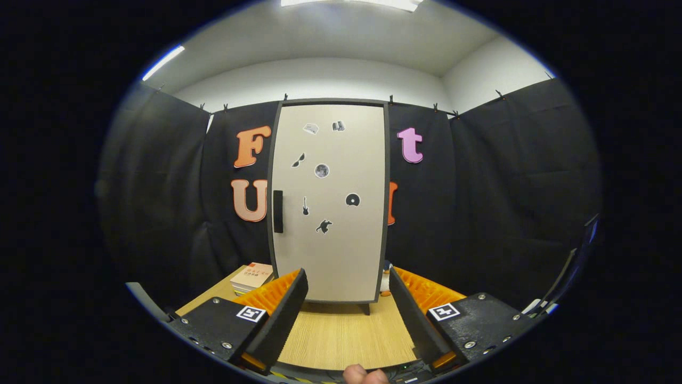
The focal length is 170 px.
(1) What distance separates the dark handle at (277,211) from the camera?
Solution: 18.7 in.
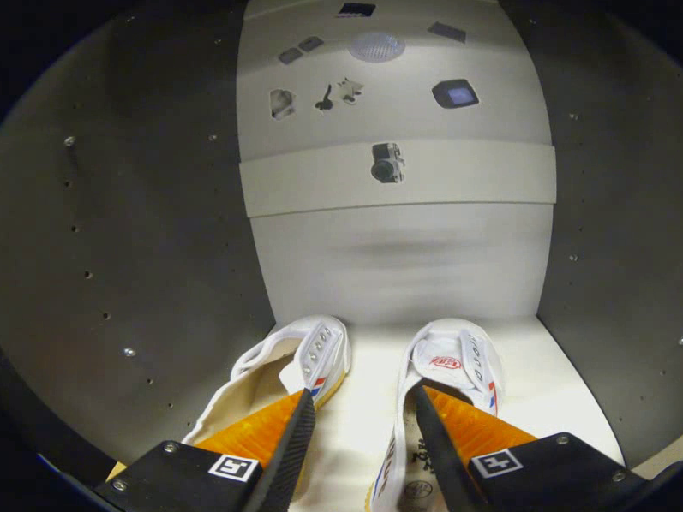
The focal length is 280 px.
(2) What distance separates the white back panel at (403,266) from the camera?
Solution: 11.6 in.
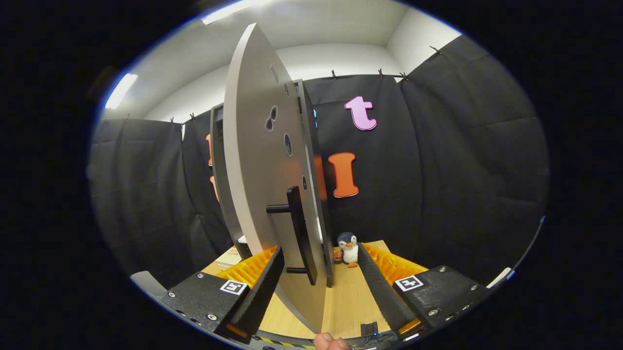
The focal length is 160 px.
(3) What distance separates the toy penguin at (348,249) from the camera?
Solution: 26.4 in.
